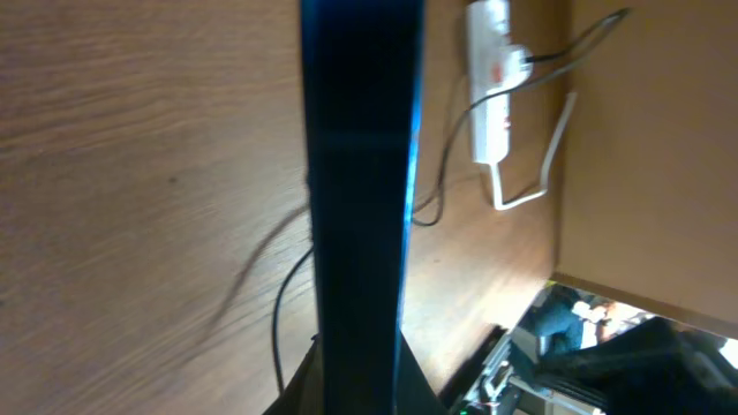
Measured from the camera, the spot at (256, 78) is 27.1 cm away.
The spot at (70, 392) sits 21.6 cm from the camera.
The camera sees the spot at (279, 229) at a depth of 30.6 cm.
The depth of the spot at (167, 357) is 25.5 cm.
